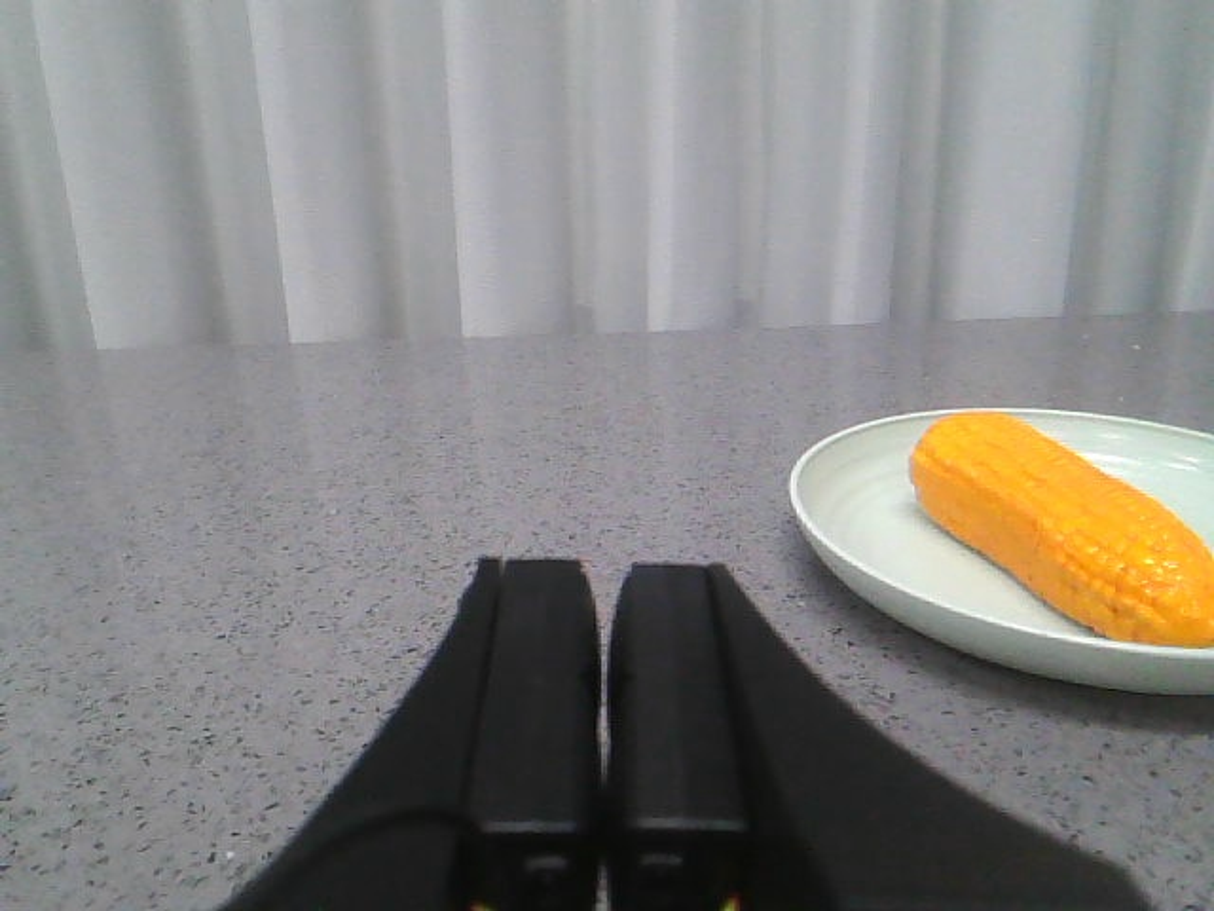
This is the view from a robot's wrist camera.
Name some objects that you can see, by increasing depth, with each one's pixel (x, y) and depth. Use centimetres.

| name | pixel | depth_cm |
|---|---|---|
| yellow corn cob | [1095, 547] | 28.3 |
| white plate | [852, 494] | 38.4 |
| white curtain | [184, 171] | 69.7 |

